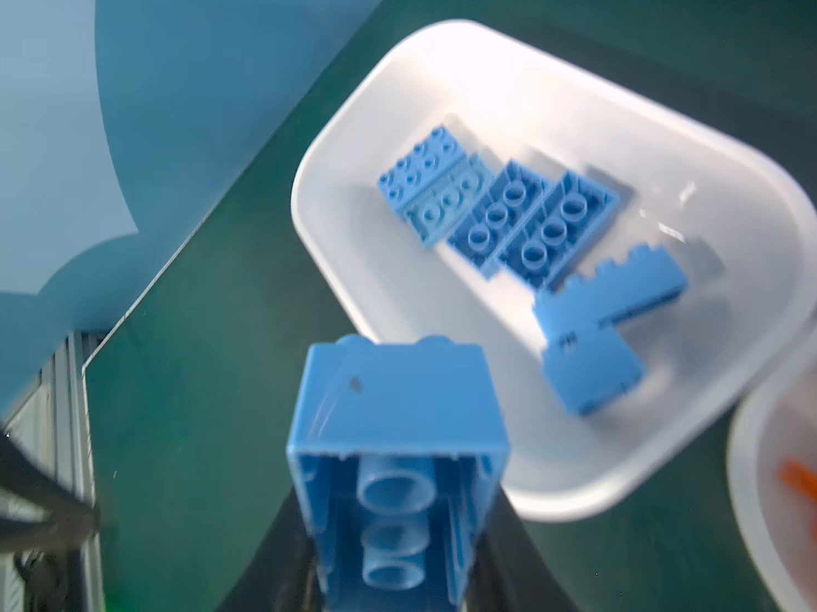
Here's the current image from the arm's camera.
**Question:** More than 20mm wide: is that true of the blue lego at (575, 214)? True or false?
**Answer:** true

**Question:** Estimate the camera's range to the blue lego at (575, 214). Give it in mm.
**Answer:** 210

